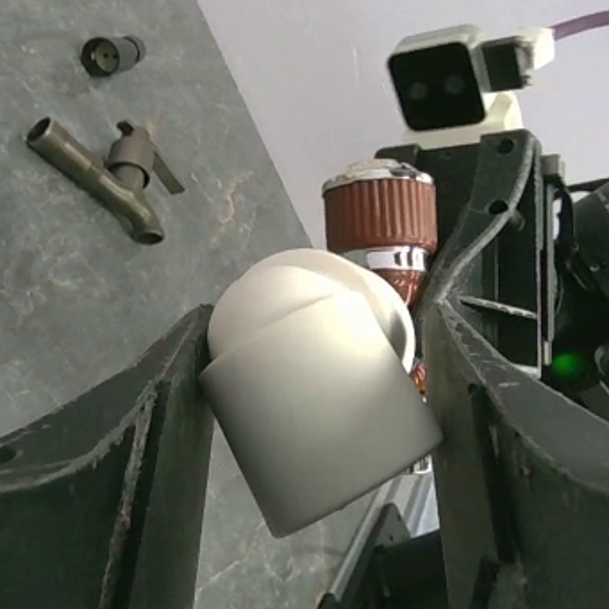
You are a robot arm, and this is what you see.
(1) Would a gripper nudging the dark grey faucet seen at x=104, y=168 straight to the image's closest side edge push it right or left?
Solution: left
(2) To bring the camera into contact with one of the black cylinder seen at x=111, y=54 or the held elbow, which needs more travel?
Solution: the black cylinder
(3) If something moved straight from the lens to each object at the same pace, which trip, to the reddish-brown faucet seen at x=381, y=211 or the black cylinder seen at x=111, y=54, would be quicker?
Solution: the reddish-brown faucet
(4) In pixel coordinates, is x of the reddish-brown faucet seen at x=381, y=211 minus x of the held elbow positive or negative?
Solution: positive
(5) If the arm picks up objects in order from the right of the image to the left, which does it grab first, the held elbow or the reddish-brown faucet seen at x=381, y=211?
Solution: the reddish-brown faucet
